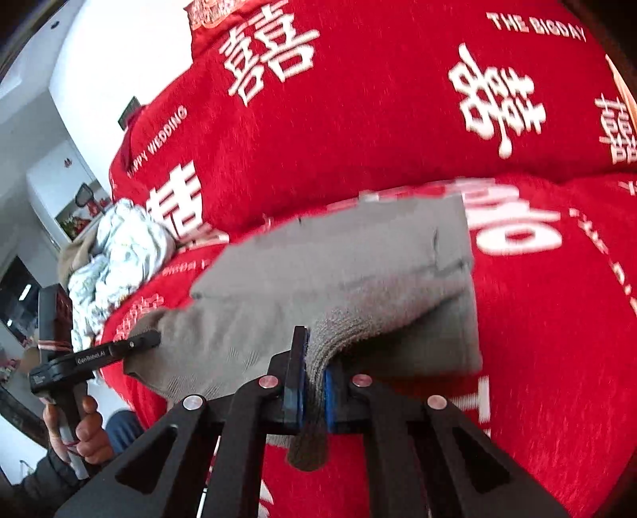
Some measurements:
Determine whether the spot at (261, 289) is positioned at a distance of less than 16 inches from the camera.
yes
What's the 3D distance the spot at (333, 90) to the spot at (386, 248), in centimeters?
about 31.8 centimeters
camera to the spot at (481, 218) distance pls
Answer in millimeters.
about 265 millimeters
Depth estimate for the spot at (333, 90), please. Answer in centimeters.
about 35.5 centimeters
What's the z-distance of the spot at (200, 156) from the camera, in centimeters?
about 58.0 centimeters
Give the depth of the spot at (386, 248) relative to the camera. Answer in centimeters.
about 26.9 centimeters
